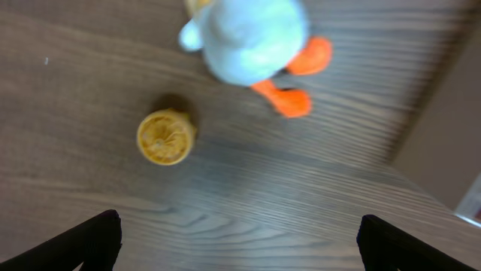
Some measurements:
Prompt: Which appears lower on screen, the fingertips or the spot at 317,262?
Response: the spot at 317,262

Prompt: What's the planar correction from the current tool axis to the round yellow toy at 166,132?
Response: left 6.8 centimetres / down 2.3 centimetres

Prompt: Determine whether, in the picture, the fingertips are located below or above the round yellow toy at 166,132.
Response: below

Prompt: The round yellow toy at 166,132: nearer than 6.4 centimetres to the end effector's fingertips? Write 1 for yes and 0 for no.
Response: 0

